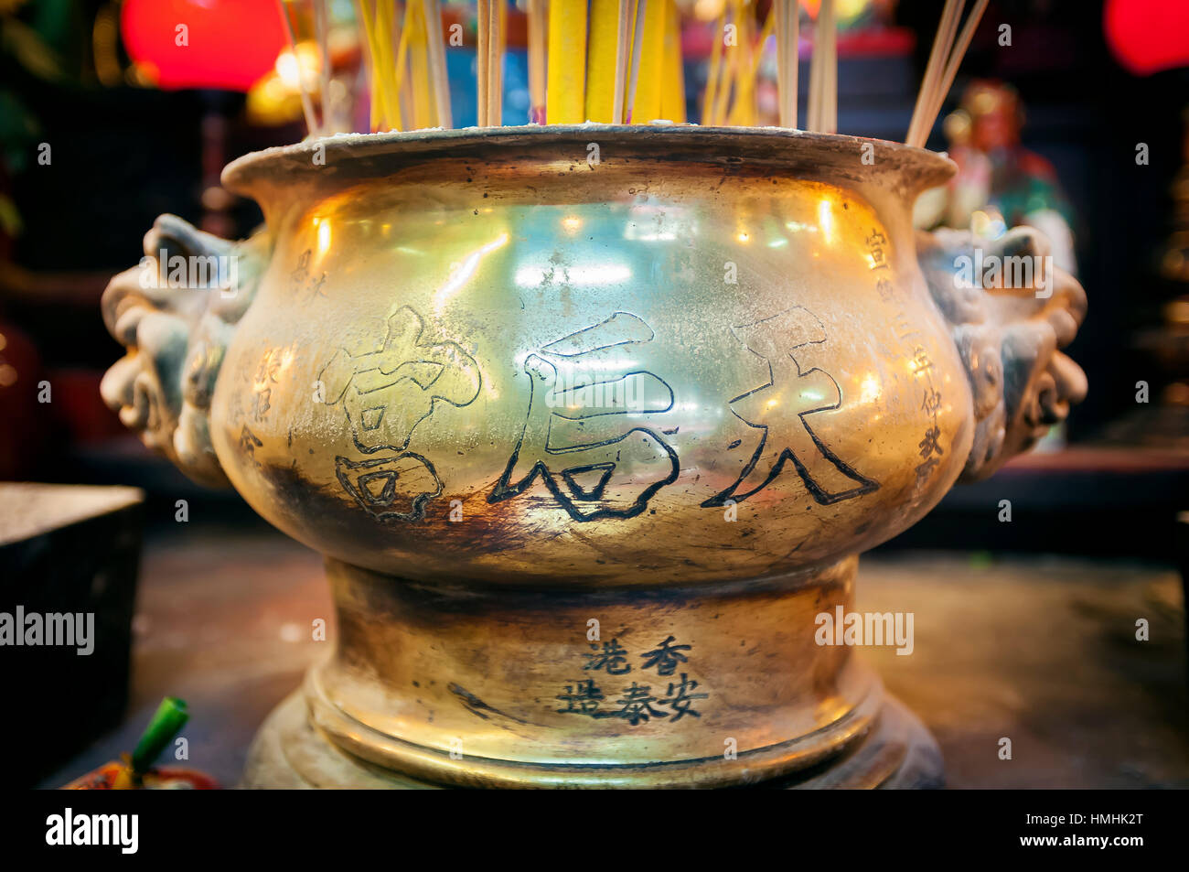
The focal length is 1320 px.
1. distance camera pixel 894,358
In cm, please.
approximately 54.6 centimeters
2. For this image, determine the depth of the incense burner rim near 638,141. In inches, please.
approximately 20.1 inches
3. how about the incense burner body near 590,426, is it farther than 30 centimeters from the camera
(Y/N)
Y
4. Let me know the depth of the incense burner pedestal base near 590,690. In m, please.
approximately 0.561 meters
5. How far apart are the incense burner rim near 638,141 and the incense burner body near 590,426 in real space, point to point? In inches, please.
approximately 4.4 inches
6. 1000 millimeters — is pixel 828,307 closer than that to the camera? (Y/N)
Y
